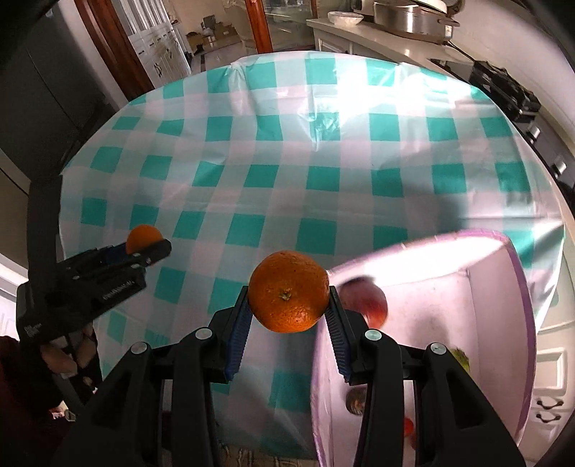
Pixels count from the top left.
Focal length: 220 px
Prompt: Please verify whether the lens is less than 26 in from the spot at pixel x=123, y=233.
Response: Yes

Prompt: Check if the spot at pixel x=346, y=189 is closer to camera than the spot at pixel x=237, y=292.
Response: No

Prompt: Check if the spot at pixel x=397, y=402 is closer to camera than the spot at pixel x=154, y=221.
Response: Yes

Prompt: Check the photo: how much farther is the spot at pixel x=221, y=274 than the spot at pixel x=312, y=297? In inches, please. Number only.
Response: 8.8

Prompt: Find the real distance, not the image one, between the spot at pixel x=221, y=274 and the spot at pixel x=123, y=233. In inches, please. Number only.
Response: 9.5

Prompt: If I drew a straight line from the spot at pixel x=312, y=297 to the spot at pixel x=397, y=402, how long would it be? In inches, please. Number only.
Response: 2.4

